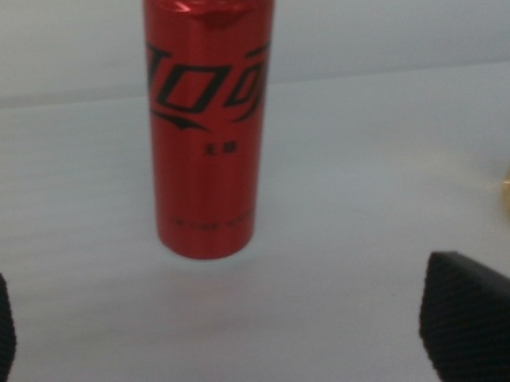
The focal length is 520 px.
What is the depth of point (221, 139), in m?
0.232
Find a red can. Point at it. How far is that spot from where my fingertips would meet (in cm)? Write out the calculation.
Where the fingertips would meet: pixel (215, 302), depth ≈ 11.9 cm
Red can: pixel (205, 116), depth ≈ 22.4 cm
Forward = object depth - fingertip depth = 22.4 - 11.9 = 10.5 cm
Right of the fingertips ≈ -0.1 cm
Down from the fingertips ≈ -5.4 cm
Straight-line distance = √(forward² + right² + down²) = √(10.5² + (-0.1)² + (-5.4)²) = 11.8 cm
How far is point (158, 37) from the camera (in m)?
0.211
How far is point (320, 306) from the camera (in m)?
0.270
